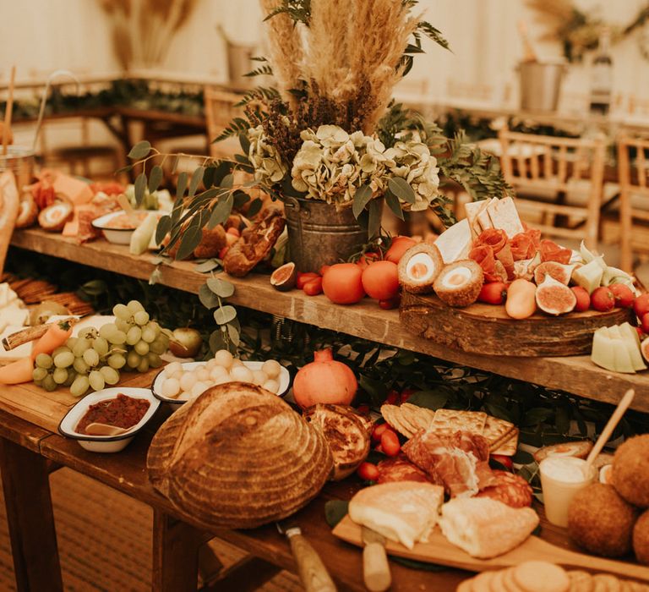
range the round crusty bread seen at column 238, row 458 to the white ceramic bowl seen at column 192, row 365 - 0.35 meters
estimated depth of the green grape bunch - 1.61 meters
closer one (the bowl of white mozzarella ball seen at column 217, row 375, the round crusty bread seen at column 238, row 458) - the round crusty bread
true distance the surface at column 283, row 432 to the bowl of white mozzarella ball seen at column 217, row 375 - 0.25 meters
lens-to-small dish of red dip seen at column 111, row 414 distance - 1.50 meters
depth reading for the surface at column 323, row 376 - 1.51 meters
